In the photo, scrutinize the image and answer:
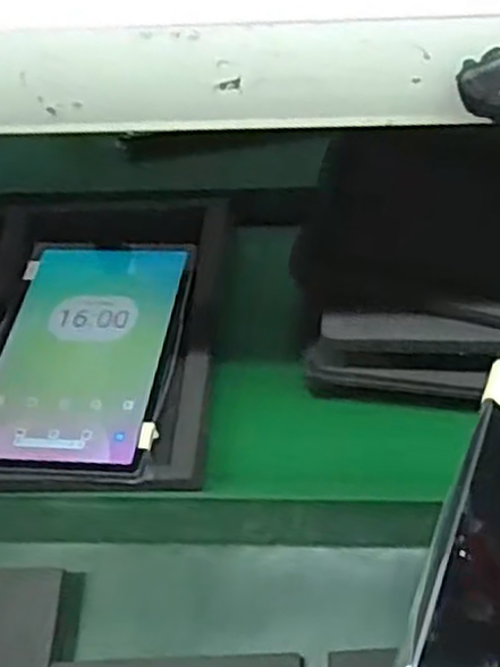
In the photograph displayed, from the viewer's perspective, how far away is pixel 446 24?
0.894 feet

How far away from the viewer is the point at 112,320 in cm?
76.9

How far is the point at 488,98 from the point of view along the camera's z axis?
0.274 meters

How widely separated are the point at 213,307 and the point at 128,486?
0.188m

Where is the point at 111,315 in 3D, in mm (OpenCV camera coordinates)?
(-126, -16, 773)

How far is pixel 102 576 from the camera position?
66.8 centimetres

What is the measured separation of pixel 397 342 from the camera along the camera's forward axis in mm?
571

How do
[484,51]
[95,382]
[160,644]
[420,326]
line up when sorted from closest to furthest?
1. [484,51]
2. [420,326]
3. [160,644]
4. [95,382]

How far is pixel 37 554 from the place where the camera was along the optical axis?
65.8cm

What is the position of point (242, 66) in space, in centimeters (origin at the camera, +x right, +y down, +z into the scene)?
(-0.2, -9.5, 29.2)

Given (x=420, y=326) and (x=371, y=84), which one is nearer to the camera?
(x=371, y=84)

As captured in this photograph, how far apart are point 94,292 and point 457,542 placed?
1.924 feet

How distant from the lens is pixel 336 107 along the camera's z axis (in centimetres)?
30.3

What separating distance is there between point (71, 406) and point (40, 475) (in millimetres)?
65

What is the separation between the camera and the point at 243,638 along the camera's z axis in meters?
0.652

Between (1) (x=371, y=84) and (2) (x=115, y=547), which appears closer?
(1) (x=371, y=84)

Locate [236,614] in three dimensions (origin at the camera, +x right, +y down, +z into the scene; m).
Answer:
(-0.010, 0.228, 0.658)

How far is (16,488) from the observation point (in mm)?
682

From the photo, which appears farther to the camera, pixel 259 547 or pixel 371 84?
pixel 259 547

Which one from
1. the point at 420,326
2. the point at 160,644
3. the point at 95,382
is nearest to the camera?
the point at 420,326

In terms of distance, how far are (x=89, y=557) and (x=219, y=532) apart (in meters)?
0.105

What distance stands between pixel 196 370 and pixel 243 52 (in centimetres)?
45.2

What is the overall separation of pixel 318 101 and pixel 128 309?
1.638 ft
